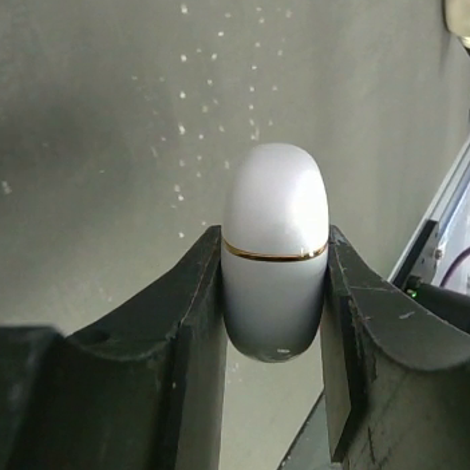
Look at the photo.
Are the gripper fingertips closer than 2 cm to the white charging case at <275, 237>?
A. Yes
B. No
B
